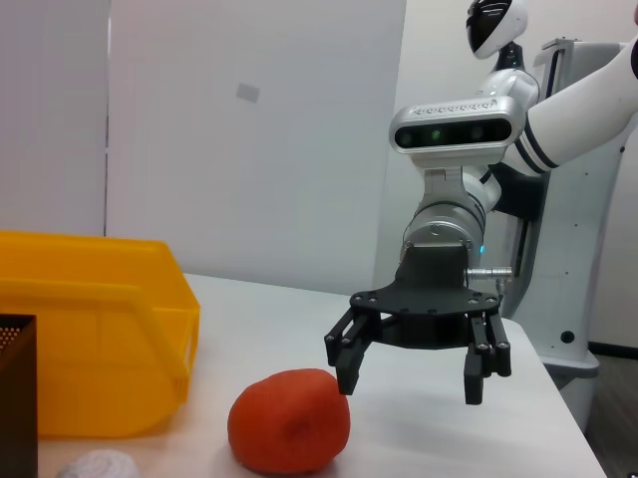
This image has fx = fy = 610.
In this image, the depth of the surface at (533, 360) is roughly 0.68 m.
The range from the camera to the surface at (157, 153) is 0.87 m.
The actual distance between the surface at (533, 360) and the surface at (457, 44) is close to 2.04 m.
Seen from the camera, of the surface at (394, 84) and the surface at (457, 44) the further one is the surface at (457, 44).
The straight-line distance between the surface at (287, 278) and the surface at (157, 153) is 0.26 m.
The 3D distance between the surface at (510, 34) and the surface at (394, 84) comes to 1.34 m.
